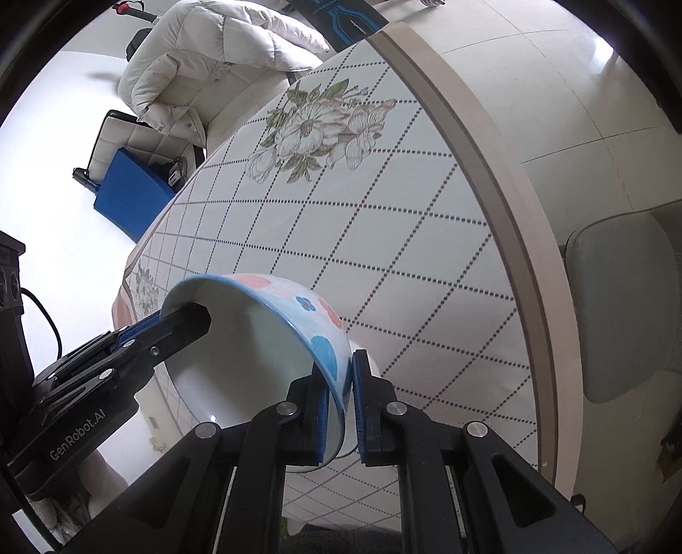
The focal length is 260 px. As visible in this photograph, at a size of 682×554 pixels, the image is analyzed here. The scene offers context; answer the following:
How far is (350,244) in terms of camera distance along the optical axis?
24.4cm

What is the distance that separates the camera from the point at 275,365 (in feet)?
0.497

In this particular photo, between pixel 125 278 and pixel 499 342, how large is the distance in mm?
821

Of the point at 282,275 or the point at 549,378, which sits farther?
the point at 282,275

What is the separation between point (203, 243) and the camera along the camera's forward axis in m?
0.351

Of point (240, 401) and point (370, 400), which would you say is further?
point (240, 401)

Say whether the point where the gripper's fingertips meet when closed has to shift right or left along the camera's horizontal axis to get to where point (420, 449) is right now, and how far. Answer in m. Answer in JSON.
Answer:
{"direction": "right", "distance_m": 0.020}

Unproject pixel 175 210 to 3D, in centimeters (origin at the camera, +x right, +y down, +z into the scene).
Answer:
(-28.7, -14.0, 38.4)

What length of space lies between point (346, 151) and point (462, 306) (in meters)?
0.179

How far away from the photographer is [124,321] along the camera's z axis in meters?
0.628

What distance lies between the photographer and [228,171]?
12.20 inches

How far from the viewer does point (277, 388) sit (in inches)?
6.09

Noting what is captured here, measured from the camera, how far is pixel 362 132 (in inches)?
8.66

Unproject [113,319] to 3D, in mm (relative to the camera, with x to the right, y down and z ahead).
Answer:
(-843, 110, 708)

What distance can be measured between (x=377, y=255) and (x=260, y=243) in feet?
0.468

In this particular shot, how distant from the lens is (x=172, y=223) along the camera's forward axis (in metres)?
0.394

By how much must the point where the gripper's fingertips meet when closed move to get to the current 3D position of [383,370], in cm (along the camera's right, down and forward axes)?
(4.3, 4.2, 11.7)

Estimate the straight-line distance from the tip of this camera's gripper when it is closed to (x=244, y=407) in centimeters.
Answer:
7.5

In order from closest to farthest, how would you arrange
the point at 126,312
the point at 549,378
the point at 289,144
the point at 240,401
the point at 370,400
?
the point at 370,400
the point at 240,401
the point at 549,378
the point at 289,144
the point at 126,312

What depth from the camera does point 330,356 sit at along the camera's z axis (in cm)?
9.8

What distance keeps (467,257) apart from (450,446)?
0.170 m

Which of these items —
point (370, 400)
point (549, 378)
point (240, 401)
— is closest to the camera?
point (370, 400)

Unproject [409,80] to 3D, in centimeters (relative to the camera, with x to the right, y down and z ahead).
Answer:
(6.9, -20.3, 18.8)

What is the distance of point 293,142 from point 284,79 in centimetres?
56.0

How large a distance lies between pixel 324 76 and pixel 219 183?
0.655 ft

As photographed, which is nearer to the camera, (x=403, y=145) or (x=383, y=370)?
(x=403, y=145)

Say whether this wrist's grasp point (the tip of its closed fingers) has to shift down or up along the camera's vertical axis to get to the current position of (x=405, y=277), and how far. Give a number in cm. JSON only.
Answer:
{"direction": "up", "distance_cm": 4.8}
